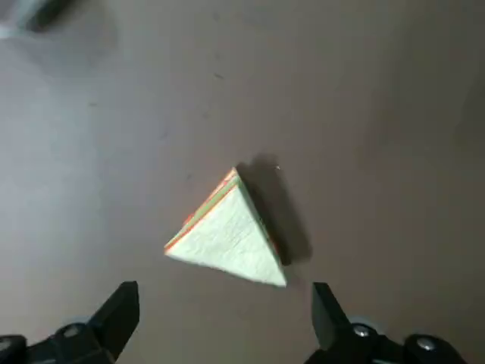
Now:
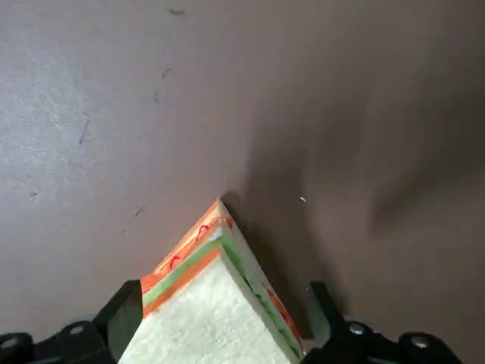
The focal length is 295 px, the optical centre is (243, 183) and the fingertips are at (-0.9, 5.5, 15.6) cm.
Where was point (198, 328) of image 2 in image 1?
[222, 231]
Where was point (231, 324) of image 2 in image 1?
[241, 227]
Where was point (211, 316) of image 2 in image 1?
[230, 223]
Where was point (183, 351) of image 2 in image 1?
[214, 248]
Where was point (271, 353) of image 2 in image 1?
[262, 249]
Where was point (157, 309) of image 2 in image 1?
[199, 221]
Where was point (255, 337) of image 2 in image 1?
[254, 238]
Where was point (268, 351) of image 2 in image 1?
[261, 248]
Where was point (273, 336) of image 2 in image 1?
[263, 237]
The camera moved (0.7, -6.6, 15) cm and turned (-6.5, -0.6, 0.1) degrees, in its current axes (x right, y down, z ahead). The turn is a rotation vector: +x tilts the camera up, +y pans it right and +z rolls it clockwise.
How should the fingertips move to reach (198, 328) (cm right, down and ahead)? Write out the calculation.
Same point in image 1: (222, 231)
Lens distortion: small
With the camera's turn undone = (222, 231) rotated by (6.5, 0.6, -0.1) degrees = (225, 197)
Parallax in y = 197 − 328 = -131 px
Pixels from centre = 197 − 183 = 14 px
Depth = (focal length × move down − pixels from centre × move ahead) / parallax = (295 × (-6.6) − 14 × 15) / (-131) = (-1947 − 210) / (-131) = -2157 / (-131) = 16.5 cm
Right of the camera = (x − centre x) × depth / focal length = (198 − 243) × 16.5 / 295 = -2.5 cm
Down from the camera = (y − centre y) × depth / focal length = (328 − 183) × 16.5 / 295 = 8.1 cm
From the fingertips = (right, down, depth) − fingertips = (-2.5, 8.1, 16.5) − (-0.9, 5.5, 15.6) = (-1.6, 2.6, 0.9) cm
Between the fingers? no
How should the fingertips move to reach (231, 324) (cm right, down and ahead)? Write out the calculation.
Same point in image 1: (241, 227)
Lens distortion: small
With the camera's turn undone = (241, 227) rotated by (6.5, 0.6, -0.1) degrees = (244, 193)
Parallax in y = 193 − 324 = -131 px
Pixels from centre = 193 − 183 = 10 px
Depth = (focal length × move down − pixels from centre × move ahead) / parallax = (295 × (-6.6) − 10 × 15) / (-131) = (-1947 − 150) / (-131) = -2097 / (-131) = 16.0 cm
Right of the camera = (x − centre x) × depth / focal length = (231 − 243) × 16.0 / 295 = -0.7 cm
Down from the camera = (y − centre y) × depth / focal length = (324 − 183) × 16.0 / 295 = 7.6 cm
From the fingertips = (right, down, depth) − fingertips = (-0.7, 7.6, 16.0) − (-0.9, 5.5, 15.6) = (0.2, 2.1, 0.4) cm
Between the fingers? no
